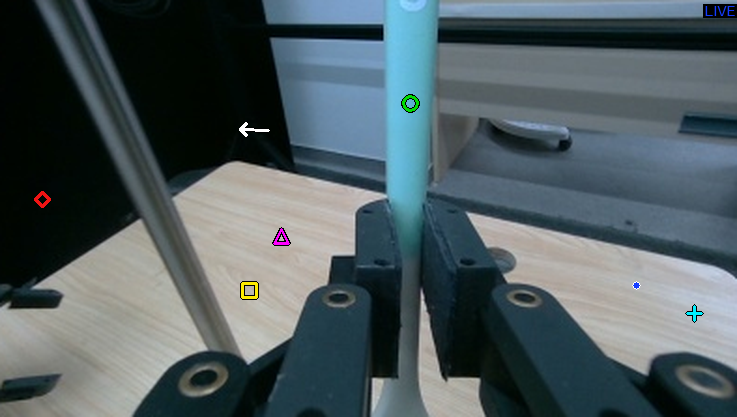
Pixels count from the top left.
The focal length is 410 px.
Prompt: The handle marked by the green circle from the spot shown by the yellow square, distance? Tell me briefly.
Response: My estimate is 46.6 centimeters.

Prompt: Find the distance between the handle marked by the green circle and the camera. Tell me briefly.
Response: 8.9 centimeters.

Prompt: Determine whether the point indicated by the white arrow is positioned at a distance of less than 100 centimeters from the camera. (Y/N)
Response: N.

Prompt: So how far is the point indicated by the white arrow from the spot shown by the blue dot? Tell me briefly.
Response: approx 152.6 centimeters

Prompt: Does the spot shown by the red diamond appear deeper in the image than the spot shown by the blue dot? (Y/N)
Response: Y.

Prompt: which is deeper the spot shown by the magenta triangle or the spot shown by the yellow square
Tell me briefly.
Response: The spot shown by the magenta triangle lies farther out.

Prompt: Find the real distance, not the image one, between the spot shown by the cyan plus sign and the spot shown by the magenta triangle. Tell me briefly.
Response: Looks like 49.9 centimeters.

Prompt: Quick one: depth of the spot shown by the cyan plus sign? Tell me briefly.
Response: 41.0 centimeters from the camera.

